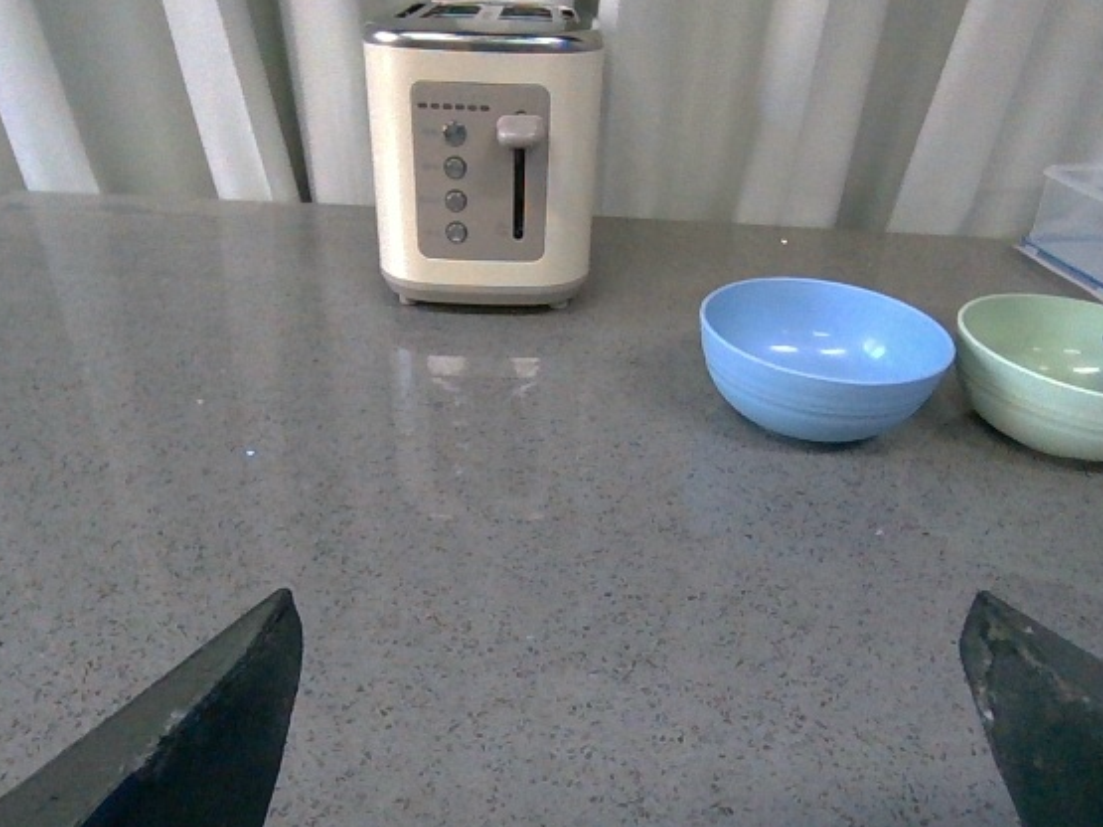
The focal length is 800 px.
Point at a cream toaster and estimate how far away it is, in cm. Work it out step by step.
Pixel: (485, 88)
Edges: (372, 150), (594, 154)
Apparent size = sqrt((594 - 372)^2 + (154 - 150)^2) = 222 px
Actual size: about 14.3 cm
Distance from the camera = focal length * actual size / apparent size = 800 * 14.3 / 222 = 51.5 cm
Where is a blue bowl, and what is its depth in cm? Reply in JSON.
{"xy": [821, 360], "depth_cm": 48.0}
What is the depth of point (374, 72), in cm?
48.0
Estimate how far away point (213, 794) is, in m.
0.08
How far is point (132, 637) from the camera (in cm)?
29.8
